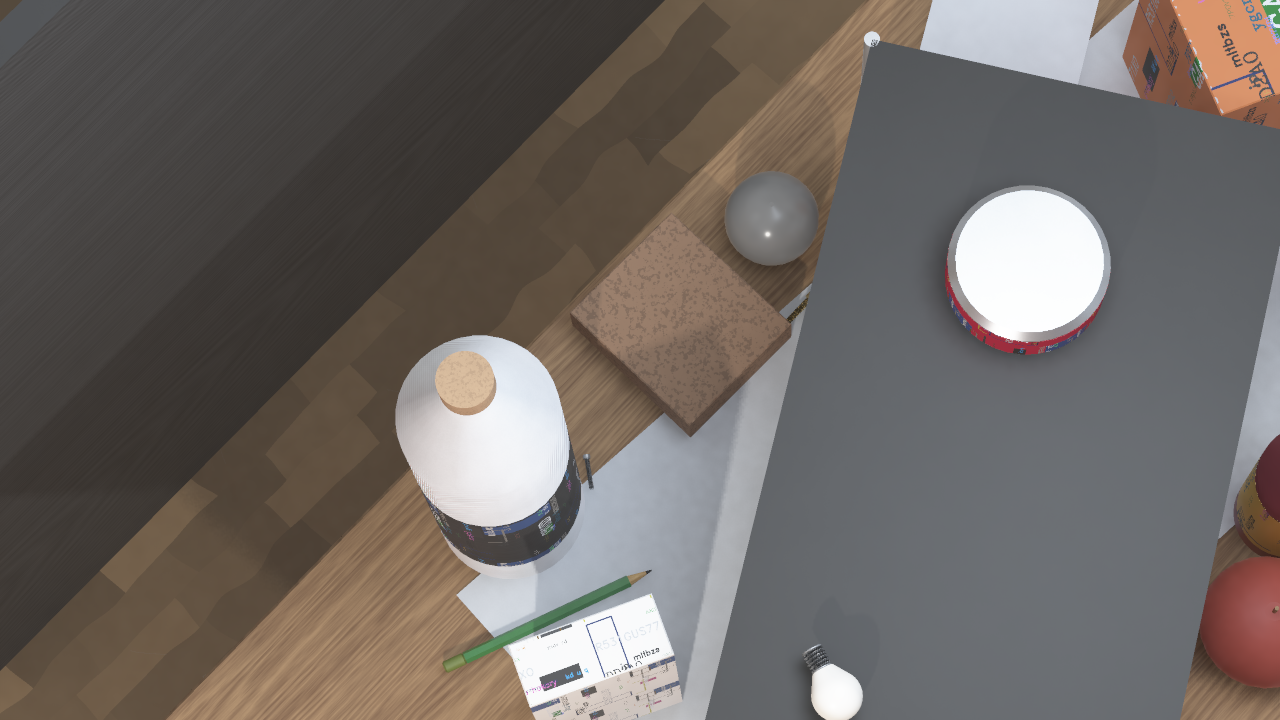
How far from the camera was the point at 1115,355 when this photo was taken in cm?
176.2

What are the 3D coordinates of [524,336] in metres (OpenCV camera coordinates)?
(-0.095, -0.019, 2.759)

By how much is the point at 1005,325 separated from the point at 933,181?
102 mm

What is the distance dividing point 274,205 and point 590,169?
434mm

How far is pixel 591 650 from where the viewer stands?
70.88 inches

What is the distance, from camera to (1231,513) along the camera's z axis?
1977mm

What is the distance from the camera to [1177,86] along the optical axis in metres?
1.940

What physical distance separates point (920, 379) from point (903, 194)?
0.102m

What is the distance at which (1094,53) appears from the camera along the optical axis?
205.2cm

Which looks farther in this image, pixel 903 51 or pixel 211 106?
pixel 211 106

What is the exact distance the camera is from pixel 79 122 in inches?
80.18

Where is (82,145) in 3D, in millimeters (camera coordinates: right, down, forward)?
(-345, -133, 2066)

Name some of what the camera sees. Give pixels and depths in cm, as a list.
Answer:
- ball (771, 218): 197.8 cm
- bulb (832, 687): 169.8 cm

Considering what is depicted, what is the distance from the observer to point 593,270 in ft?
9.089

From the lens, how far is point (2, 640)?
2.652m

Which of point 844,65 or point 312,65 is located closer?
point 844,65

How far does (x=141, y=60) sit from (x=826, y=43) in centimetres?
42.0
